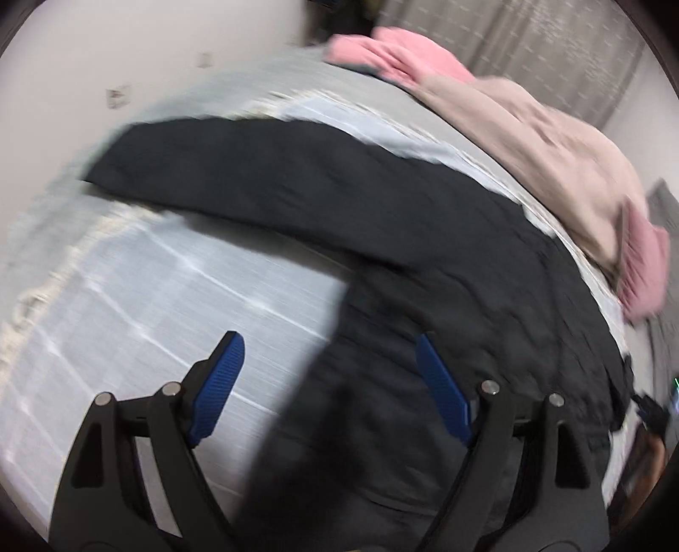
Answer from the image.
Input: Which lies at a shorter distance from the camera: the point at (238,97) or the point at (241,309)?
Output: the point at (241,309)
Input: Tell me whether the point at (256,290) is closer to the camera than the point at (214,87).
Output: yes
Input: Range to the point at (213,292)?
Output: 17.8 cm
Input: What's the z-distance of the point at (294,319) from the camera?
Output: 18.7 cm
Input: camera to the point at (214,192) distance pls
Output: 19.7 cm
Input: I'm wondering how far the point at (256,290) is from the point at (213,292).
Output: 3.3 cm
